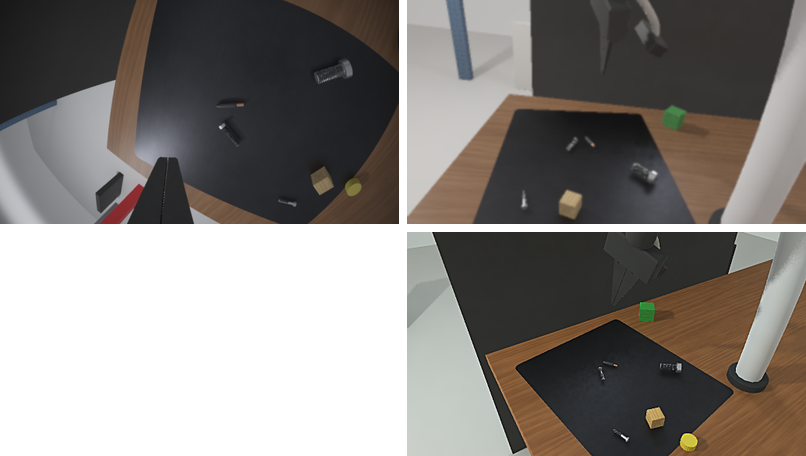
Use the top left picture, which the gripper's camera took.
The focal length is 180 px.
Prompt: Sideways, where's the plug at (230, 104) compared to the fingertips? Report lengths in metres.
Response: right 0.070

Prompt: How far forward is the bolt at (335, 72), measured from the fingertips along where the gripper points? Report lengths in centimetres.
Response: 8.9

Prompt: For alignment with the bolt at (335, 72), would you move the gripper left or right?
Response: right

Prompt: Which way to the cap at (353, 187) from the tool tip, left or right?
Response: right

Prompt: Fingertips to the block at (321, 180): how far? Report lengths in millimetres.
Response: 241

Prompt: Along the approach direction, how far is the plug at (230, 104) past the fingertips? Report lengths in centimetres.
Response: 13.8

